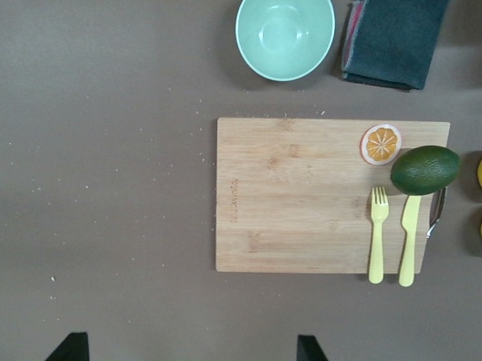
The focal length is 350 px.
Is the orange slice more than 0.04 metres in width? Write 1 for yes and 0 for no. 1
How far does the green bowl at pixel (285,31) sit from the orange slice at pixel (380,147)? Roughly 0.206 metres in a straight line.
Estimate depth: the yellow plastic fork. The camera is 0.517 metres from the yellow plastic fork.
